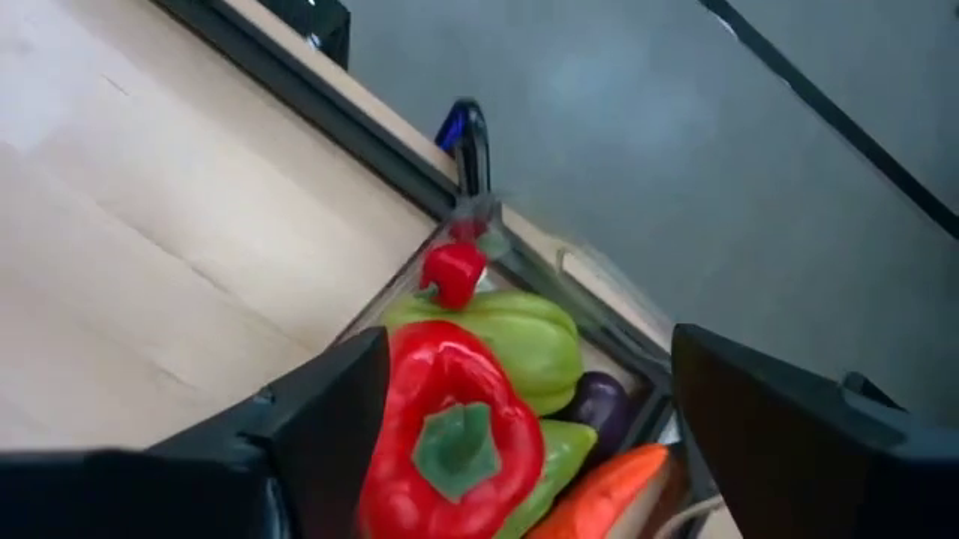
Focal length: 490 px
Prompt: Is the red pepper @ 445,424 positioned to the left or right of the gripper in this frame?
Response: left

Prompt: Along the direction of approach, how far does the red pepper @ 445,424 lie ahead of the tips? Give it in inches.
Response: 1.6 inches

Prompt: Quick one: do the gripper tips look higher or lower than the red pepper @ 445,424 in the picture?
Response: higher

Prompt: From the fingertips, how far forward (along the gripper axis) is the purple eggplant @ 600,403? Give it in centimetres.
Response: 13.9 centimetres

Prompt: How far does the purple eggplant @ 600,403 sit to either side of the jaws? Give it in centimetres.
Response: right 5.8 centimetres

